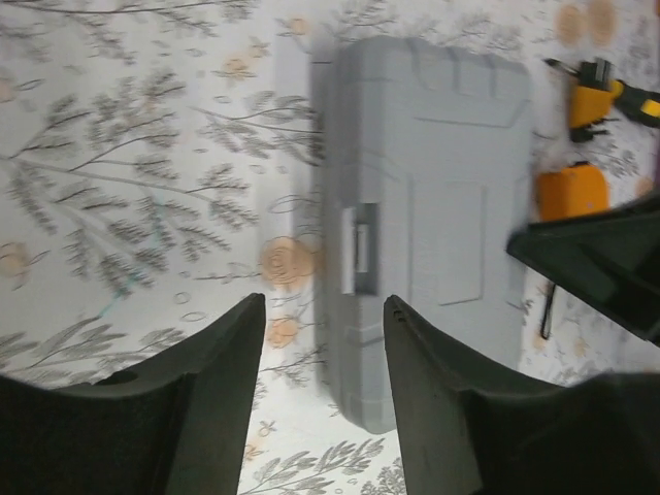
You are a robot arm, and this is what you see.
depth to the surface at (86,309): 18cm
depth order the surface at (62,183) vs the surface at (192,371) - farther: the surface at (62,183)
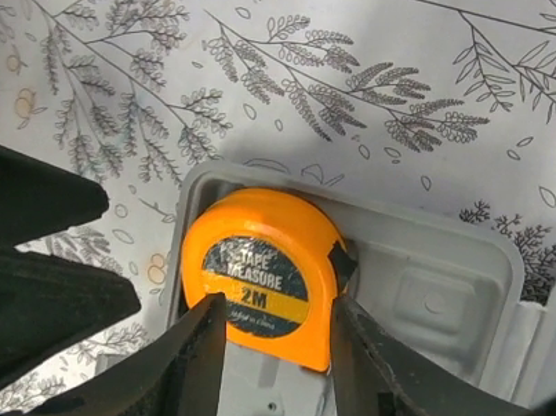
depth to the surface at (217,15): 21cm
